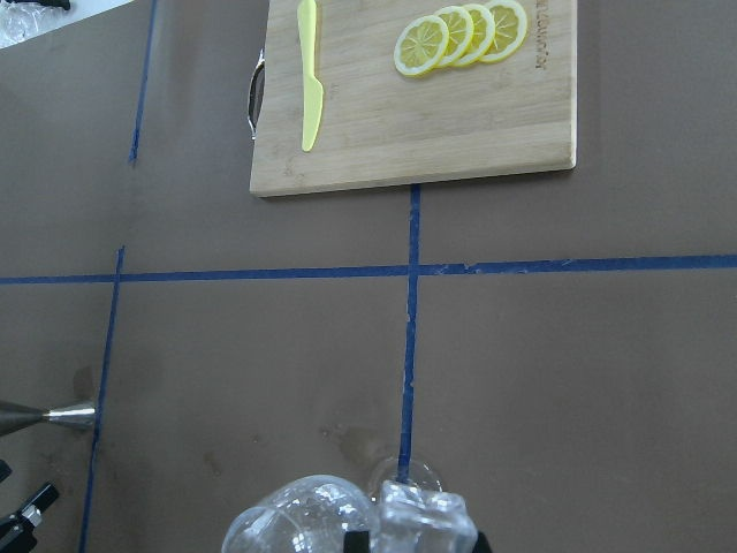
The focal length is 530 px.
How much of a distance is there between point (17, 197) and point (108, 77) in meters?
0.24

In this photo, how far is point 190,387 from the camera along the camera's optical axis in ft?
1.93

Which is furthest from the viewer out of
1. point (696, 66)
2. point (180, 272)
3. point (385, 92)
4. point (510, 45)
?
point (180, 272)

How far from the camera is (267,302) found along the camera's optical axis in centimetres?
56.1

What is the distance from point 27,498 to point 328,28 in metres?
0.68

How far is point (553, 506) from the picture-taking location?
406 mm

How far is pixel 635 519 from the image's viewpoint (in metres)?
0.38

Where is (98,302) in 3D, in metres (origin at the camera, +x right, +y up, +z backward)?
(-0.347, -0.035, -0.681)

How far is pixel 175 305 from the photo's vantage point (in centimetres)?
61.9

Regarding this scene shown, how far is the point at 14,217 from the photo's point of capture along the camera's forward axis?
80.1cm

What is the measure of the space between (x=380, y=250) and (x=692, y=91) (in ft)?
0.94

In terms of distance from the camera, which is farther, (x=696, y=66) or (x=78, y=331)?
(x=78, y=331)

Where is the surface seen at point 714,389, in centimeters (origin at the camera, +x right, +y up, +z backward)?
(24.3, -8.1, -37.4)

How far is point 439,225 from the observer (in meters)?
0.49

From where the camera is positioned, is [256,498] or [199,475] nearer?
[256,498]

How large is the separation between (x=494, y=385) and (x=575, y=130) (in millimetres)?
220

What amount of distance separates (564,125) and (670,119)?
3.10 inches

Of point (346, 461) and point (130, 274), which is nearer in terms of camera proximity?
point (346, 461)

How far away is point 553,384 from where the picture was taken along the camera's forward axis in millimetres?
422

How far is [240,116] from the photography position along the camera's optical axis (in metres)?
0.63

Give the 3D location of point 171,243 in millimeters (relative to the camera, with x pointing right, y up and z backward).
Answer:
(-239, 37, -641)

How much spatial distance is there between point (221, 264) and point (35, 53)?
1.879 ft

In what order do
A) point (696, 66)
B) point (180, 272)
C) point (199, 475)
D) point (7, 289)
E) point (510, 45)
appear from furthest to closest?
point (7, 289) > point (180, 272) > point (199, 475) > point (510, 45) > point (696, 66)
